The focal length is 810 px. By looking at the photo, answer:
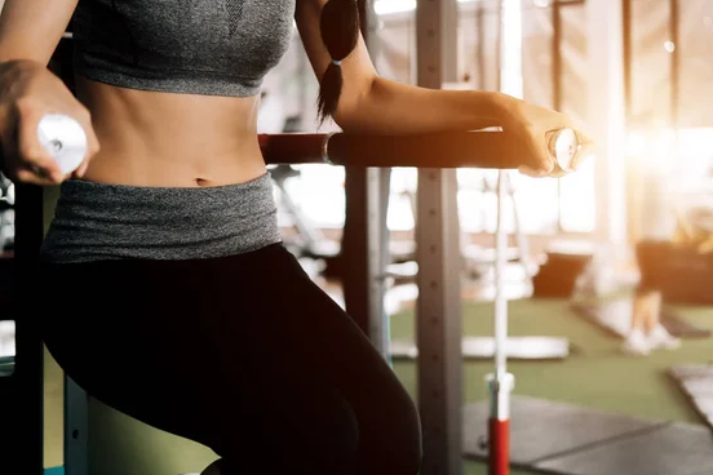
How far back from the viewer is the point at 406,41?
977 cm

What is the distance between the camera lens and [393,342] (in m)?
4.33

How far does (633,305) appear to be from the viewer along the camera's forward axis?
18.6 feet

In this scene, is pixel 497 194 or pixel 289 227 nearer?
pixel 497 194

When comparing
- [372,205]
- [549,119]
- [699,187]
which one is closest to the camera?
[549,119]

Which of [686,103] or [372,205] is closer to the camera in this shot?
[372,205]

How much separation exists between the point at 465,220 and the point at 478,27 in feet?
7.12

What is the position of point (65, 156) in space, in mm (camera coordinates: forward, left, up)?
(572, 204, 57)

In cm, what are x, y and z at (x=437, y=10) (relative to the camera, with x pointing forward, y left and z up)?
(181, -18, 50)

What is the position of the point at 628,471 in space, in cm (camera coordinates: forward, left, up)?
(238, -80, -69)

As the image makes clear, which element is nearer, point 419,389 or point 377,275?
point 419,389

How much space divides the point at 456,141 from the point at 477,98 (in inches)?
2.5

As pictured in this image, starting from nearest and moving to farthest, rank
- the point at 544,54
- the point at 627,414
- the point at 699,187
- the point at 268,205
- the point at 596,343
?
the point at 268,205, the point at 627,414, the point at 596,343, the point at 699,187, the point at 544,54

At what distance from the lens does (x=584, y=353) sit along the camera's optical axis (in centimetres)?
422

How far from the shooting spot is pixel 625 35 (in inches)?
293

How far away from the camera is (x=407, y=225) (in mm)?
9326

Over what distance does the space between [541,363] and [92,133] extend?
3.61 metres

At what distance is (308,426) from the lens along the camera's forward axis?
841 millimetres

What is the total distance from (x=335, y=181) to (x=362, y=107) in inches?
336

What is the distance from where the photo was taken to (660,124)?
7106mm

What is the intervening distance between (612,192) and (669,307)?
1.97 m

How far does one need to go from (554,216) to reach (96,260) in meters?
7.75

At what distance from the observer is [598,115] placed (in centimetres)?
737
